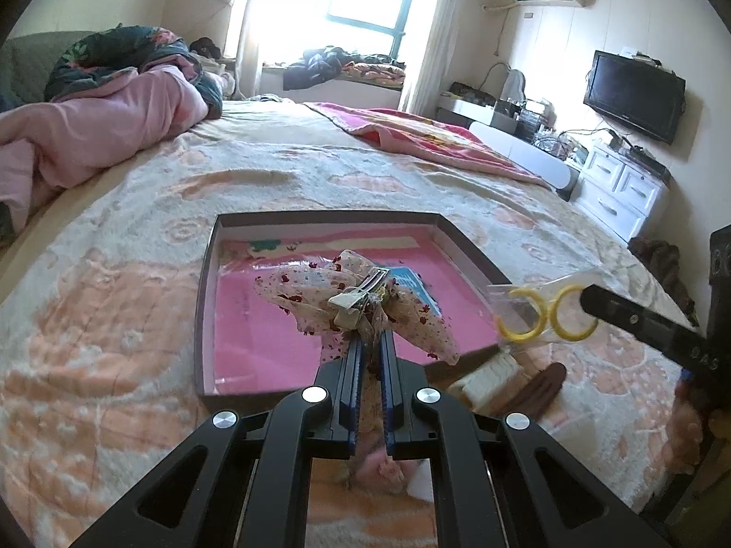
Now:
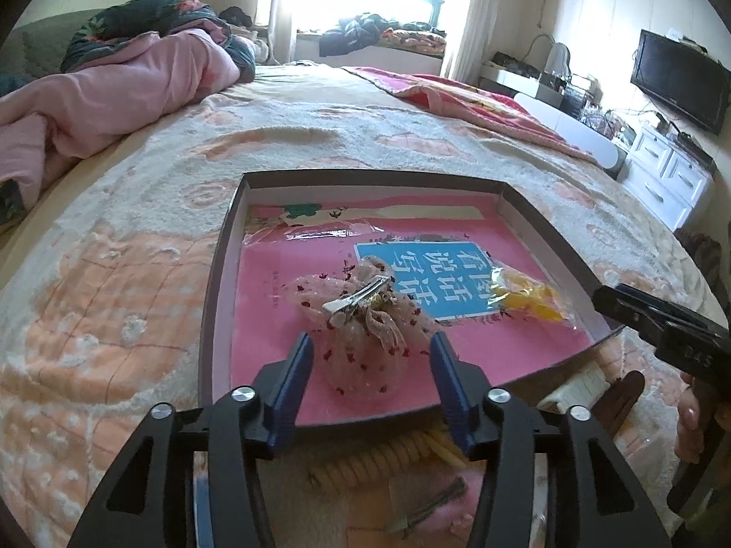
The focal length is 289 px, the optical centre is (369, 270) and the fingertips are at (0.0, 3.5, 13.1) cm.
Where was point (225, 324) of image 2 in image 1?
[209, 333]
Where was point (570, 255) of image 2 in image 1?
[493, 271]
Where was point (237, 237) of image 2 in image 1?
[214, 267]
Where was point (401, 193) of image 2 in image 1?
[348, 228]
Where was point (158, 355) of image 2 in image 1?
[155, 358]
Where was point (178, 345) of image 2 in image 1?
[171, 349]
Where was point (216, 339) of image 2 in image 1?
[204, 345]
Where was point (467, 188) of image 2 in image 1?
[406, 221]
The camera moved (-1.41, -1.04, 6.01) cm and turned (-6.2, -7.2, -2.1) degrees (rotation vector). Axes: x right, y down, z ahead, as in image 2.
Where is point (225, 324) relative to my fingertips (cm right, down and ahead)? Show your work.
In image 1: (209, 333)
Lens distortion: too large to triangulate
Depth ~ 15.5 cm
Right of the camera ~ -8.6 cm
Down from the camera ~ 3.2 cm
From the fingertips = (right, down, depth) - fingertips = (-8.6, 3.2, 15.5) - (0.0, 3.5, 13.1) = (-8.6, -0.3, 2.4) cm
Between the fingers? no
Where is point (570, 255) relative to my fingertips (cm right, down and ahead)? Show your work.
In image 1: (493, 271)
Lens distortion: too large to triangulate
Depth ~ 23.4 cm
Right of the camera ~ 19.9 cm
Down from the camera ~ -1.5 cm
From the fingertips = (right, down, depth) - fingertips = (19.9, -1.5, 23.4) - (0.0, 3.5, 13.1) = (19.9, -5.0, 10.3) cm
Between the fingers? no
